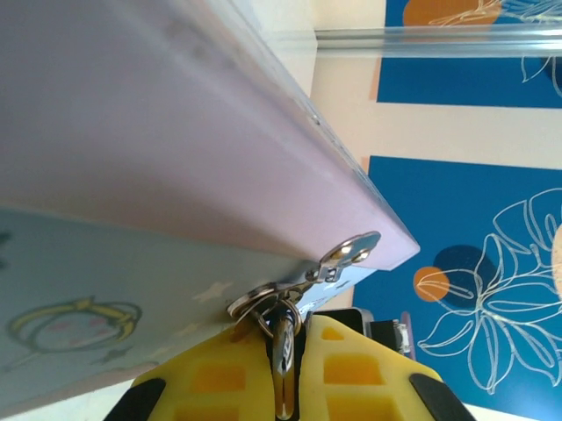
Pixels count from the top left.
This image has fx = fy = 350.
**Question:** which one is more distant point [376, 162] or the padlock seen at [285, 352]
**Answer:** Point [376, 162].

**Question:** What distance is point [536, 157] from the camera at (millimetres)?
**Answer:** 608 mm.

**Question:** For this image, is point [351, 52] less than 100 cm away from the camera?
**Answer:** Yes.

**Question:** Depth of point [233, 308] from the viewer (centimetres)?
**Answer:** 7.8 cm.

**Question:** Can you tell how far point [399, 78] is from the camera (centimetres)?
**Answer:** 68.9 cm.

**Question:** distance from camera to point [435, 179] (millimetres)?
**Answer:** 644 mm.

